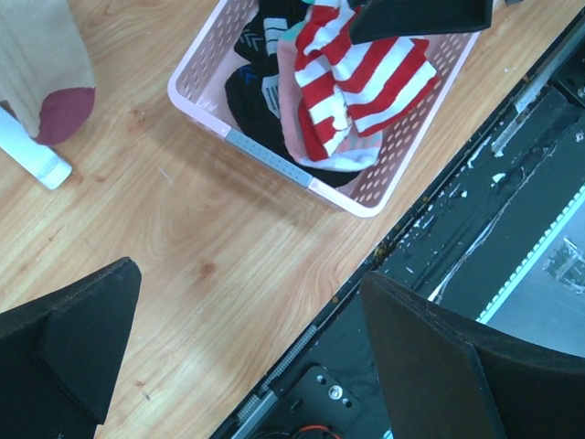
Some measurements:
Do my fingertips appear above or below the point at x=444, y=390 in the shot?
above
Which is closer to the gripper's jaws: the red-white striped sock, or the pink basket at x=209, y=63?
red-white striped sock
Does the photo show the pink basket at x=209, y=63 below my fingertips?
no
